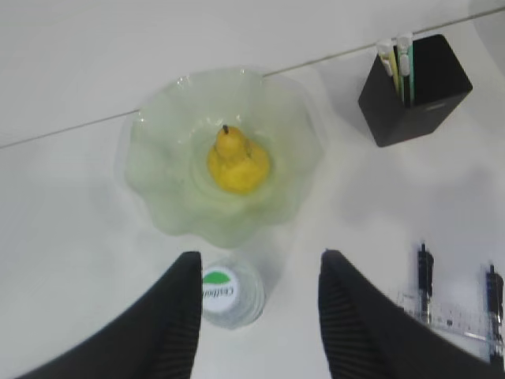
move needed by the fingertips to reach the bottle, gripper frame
left by 1.6 cm, down by 9.6 cm, forward by 12.1 cm
